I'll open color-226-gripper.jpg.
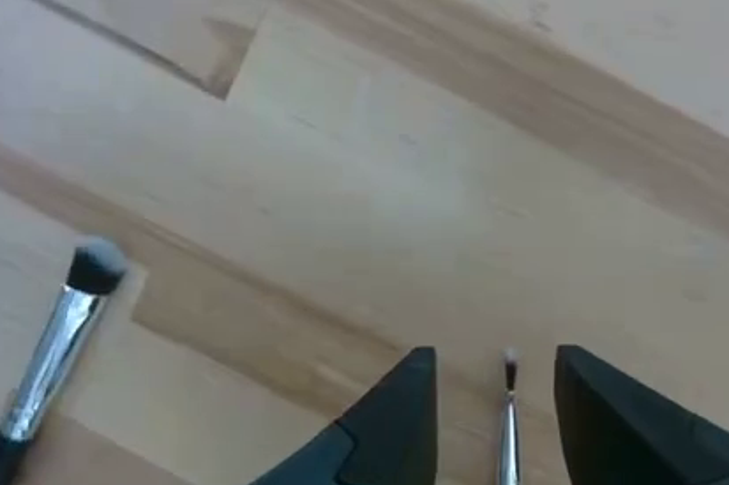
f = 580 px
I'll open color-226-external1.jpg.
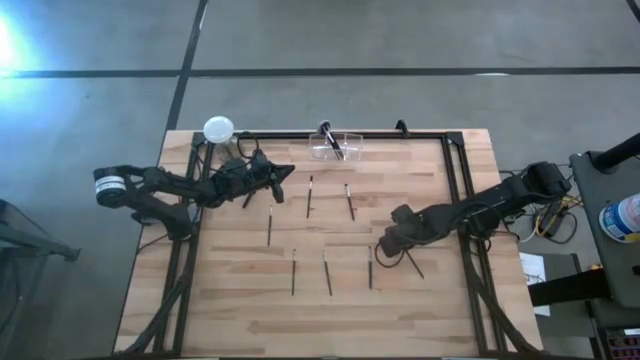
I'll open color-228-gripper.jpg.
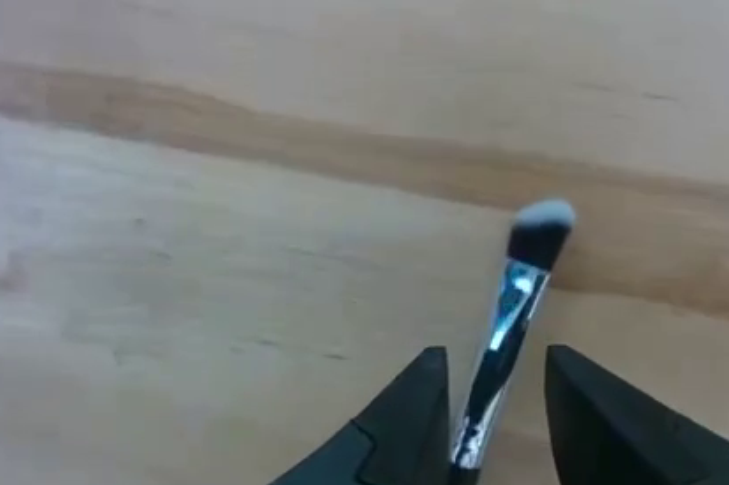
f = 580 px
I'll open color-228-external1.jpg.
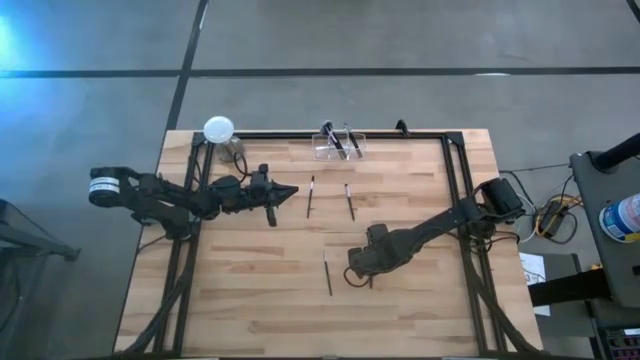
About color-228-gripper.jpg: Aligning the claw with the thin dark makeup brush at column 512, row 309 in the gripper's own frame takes 0.1 cm to the right and 1.0 cm up.
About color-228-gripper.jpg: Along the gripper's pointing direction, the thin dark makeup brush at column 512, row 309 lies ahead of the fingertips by 0.9 cm.
